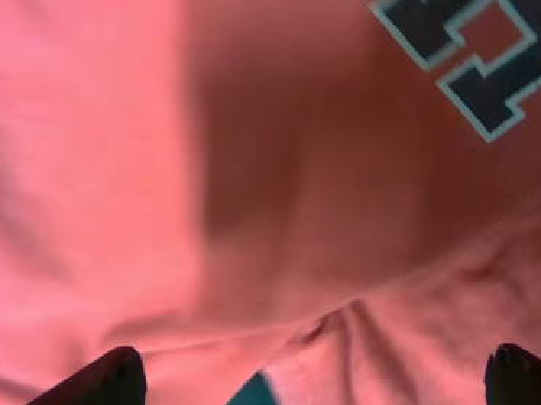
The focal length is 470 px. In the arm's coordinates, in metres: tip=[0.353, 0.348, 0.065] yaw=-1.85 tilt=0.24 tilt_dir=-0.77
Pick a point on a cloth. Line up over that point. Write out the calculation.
Cloth: at (177, 174)
Spot straight below the gripper: (302, 313)
Offset right in the image ~ -0.030 m
Offset up in the image ~ 0.035 m
Image right, in the arm's axes = (cos(yaw), sin(yaw)) = (cos(-1.85), sin(-1.85)) = (-0.276, -0.961)
Image up, in the arm's axes = (-sin(yaw), cos(yaw)) = (0.961, -0.276)
Move = offset right * image right + offset up * image up = -0.030 * (-0.276, -0.961) + 0.035 * (0.961, -0.276) = (0.042, 0.019) m
Goal = tip + move = (0.353, 0.348) + (0.042, 0.019) = (0.395, 0.367) m
Distance to move = sqrt(0.042**2 + 0.019**2) = 0.046 m
Lined up before the move (within 0.02 m)? 0.046 >= 0.02, so no
